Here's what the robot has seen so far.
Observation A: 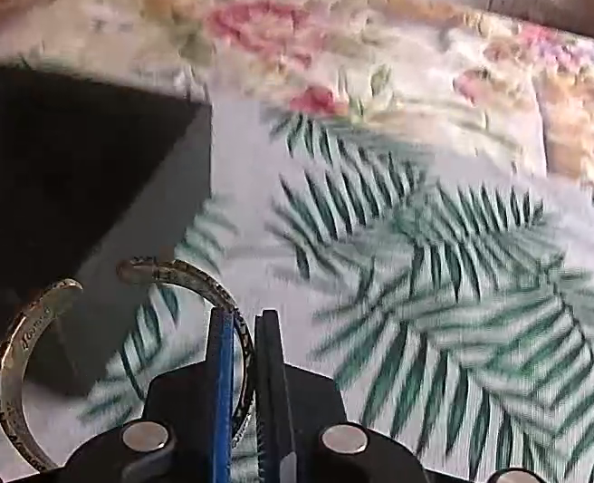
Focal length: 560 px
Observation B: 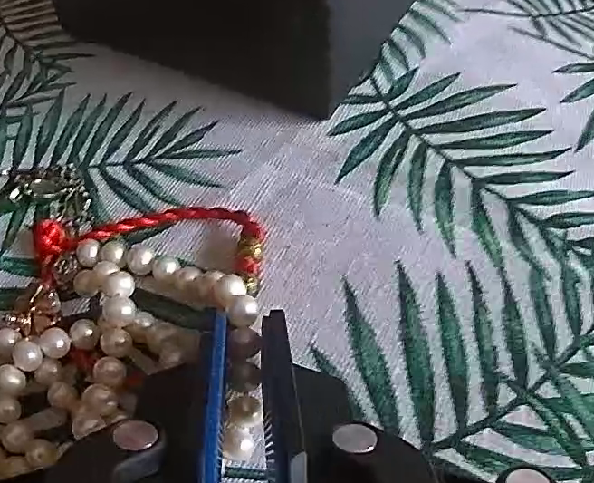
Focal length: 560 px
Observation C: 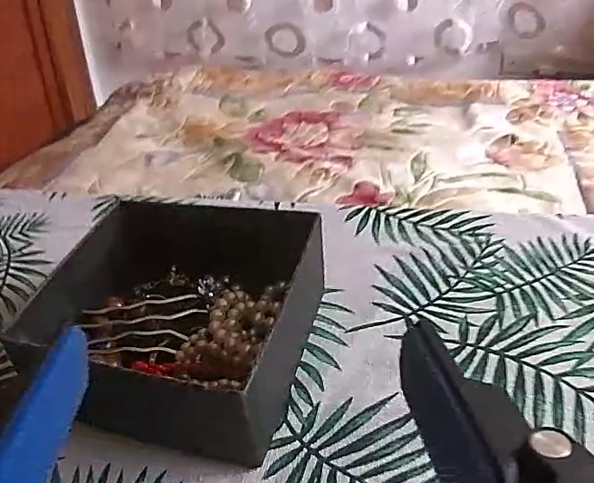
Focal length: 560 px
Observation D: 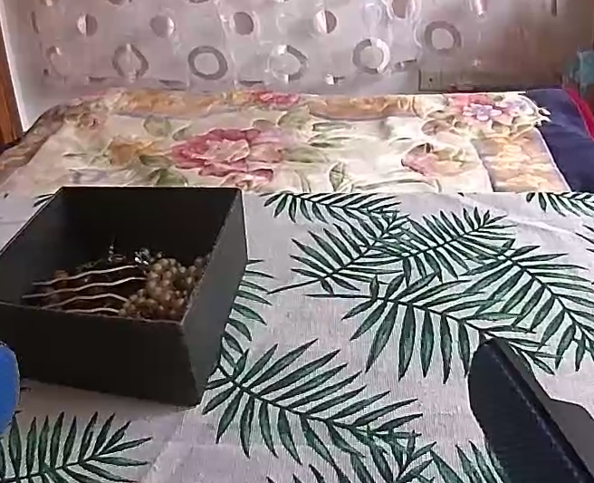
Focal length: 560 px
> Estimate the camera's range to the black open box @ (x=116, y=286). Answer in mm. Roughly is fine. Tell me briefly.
Somewhere near 326 millimeters.
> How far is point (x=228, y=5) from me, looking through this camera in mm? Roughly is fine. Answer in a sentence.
I'd estimate 2026 millimeters.
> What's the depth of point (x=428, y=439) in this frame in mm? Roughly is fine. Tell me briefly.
Around 247 millimeters.
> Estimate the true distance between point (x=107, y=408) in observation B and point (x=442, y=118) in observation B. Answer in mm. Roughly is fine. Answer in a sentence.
It's about 138 millimeters.
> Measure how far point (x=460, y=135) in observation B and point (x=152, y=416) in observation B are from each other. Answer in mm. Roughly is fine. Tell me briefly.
Roughly 136 millimeters.
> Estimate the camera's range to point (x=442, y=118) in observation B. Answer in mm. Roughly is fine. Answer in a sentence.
Point (x=442, y=118) in observation B sits about 183 millimeters away.
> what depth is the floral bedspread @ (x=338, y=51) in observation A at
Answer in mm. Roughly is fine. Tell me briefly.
Depth: 1033 millimeters.
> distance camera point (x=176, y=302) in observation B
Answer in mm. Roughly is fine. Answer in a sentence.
I'd say 139 millimeters.
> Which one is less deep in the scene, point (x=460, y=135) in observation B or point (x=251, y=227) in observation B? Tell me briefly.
Looks like point (x=251, y=227) in observation B.
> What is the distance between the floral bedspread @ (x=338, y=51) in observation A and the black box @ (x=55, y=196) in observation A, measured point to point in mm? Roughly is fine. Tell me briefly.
About 863 millimeters apart.
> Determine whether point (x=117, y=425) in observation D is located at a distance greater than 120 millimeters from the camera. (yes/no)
Yes.
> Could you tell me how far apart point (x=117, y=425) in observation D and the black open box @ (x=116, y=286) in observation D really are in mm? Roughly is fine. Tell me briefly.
Around 94 millimeters, point to point.
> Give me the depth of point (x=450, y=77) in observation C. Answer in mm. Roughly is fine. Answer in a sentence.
That's 2058 millimeters.
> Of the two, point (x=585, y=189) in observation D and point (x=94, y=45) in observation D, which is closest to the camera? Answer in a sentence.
I'd say point (x=585, y=189) in observation D.
